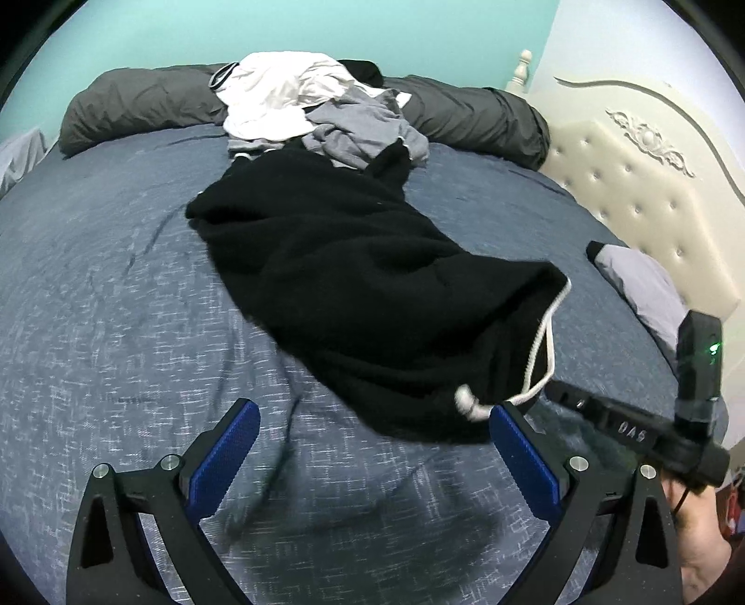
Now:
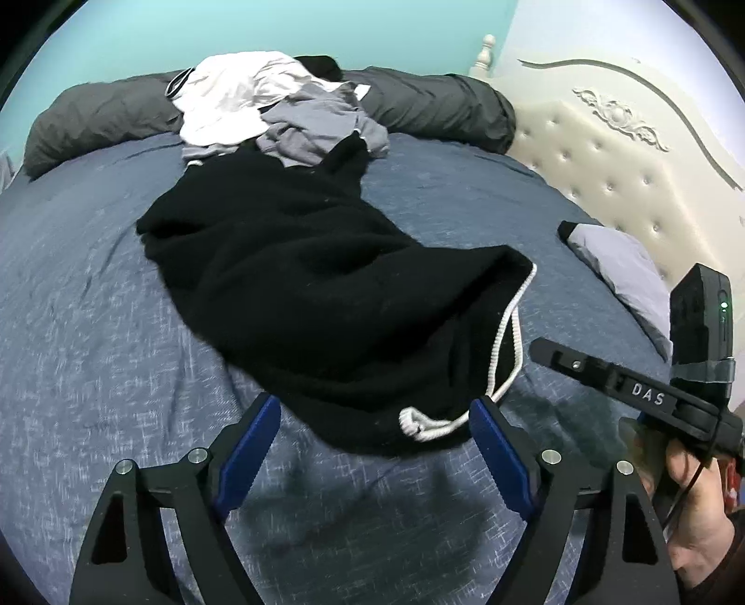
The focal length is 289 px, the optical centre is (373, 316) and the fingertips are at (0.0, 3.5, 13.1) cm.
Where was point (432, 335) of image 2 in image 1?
[479, 336]
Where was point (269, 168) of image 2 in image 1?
[325, 167]
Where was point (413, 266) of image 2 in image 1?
[470, 270]
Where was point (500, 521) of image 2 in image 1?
[523, 515]
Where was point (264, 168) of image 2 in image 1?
[320, 166]
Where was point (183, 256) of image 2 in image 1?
[240, 242]
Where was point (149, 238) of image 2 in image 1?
[201, 223]
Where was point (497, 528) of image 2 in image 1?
[521, 522]
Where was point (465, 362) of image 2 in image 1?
[506, 363]
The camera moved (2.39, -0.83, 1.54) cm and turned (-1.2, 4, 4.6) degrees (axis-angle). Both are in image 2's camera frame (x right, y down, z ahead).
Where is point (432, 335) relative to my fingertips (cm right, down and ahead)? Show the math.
In image 1: (479, 336)
Lens distortion: too large to triangulate
Depth by eye ≈ 17.7 cm
Right of the camera = (x − centre x) × depth ÷ focal length = (432 − 373) × 17.7 ÷ 289 = 3.6 cm
Down from the camera = (y − centre y) × depth ÷ focal length = (335 − 316) × 17.7 ÷ 289 = 1.2 cm
Offset = (right, down, depth) − fingertips = (3.6, 1.2, 17.7) − (0.0, 3.5, 13.1) = (3.6, -2.3, 4.6) cm
Would closing now pinch that exact spot? no
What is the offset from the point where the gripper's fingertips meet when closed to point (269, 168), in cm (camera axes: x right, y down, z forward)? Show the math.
In image 1: (325, 167)
Lens distortion: too large to triangulate
Depth by eye ≈ 26.3 cm
Right of the camera ≈ -11.0 cm
Down from the camera ≈ -15.7 cm
Offset = (right, down, depth) − fingertips = (-11.0, -15.7, 26.3) − (0.0, 3.5, 13.1) = (-11.0, -19.2, 13.2) cm
Would closing now pinch that exact spot? no
